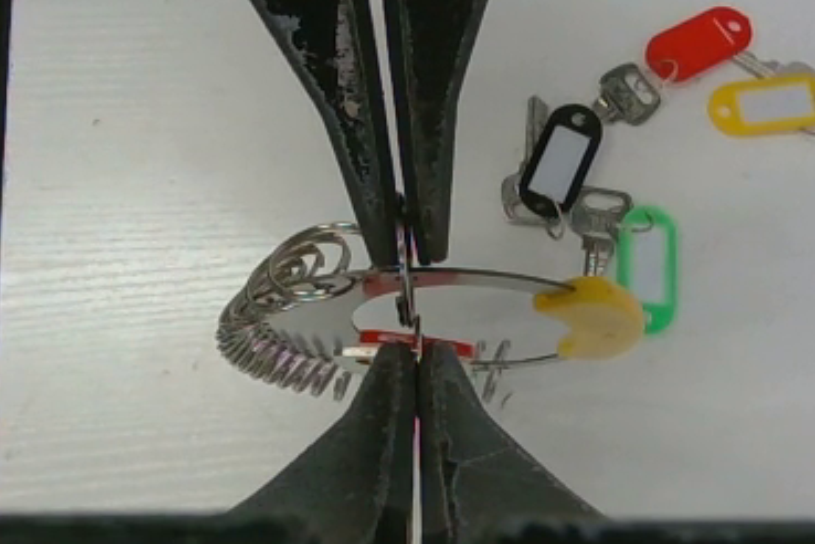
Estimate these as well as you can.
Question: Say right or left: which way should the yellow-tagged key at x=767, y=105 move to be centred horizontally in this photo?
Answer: left

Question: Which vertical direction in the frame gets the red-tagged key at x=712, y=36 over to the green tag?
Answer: down

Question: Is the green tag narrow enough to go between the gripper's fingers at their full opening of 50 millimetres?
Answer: yes

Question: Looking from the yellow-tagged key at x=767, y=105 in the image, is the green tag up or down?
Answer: down

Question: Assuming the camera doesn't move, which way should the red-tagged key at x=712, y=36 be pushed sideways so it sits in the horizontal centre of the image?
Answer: left

